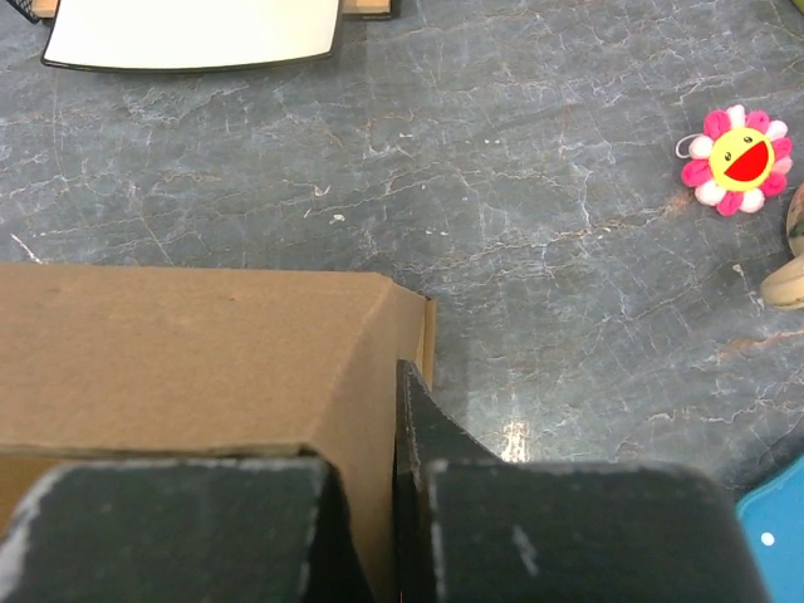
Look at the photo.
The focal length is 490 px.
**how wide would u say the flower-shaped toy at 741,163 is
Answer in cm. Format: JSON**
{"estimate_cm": 6.6}

